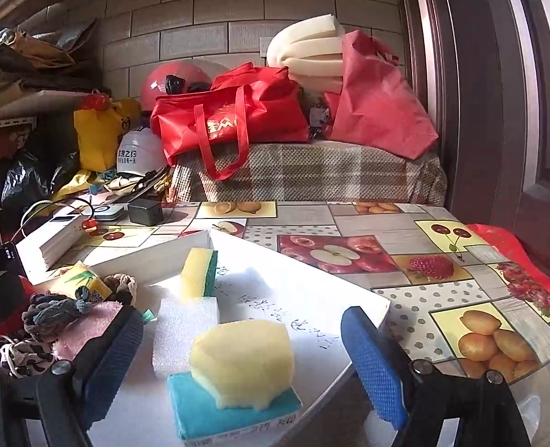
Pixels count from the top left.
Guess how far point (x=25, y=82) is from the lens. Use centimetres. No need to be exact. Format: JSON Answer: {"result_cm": 48}
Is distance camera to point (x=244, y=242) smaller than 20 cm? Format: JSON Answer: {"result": false}
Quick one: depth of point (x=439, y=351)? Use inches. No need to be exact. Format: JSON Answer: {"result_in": 8}
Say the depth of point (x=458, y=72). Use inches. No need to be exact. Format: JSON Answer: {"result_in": 22}
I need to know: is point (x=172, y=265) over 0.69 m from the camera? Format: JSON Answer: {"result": false}
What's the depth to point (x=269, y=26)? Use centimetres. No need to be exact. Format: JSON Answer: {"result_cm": 87}
